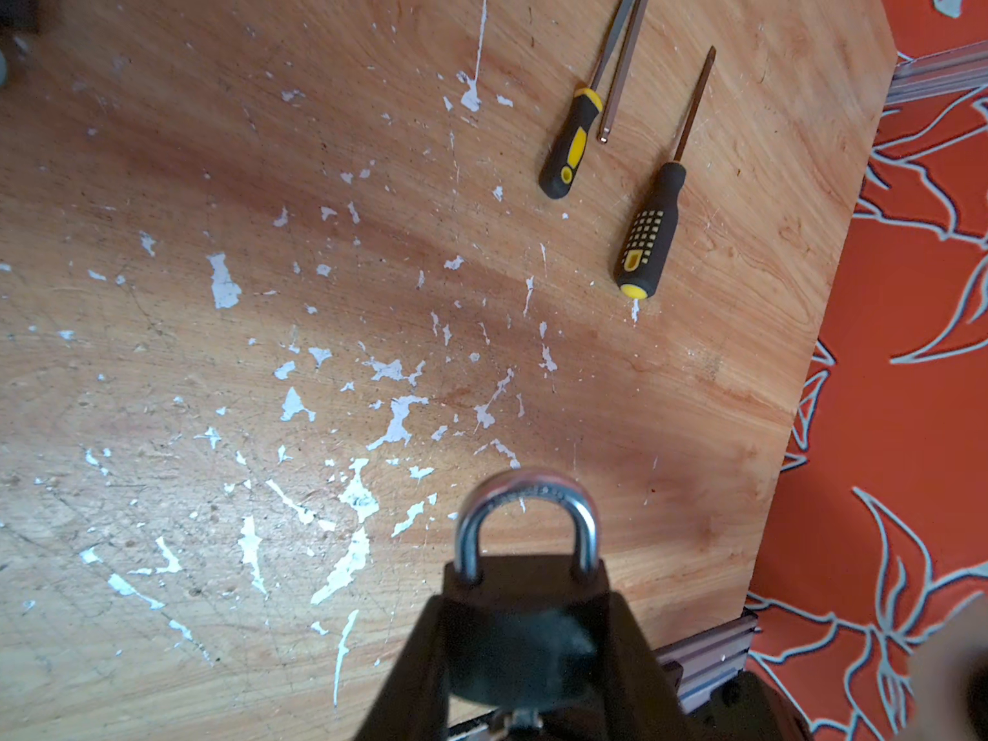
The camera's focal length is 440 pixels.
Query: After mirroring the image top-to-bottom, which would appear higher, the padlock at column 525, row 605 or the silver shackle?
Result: the padlock
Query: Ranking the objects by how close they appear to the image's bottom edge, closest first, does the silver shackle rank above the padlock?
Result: no
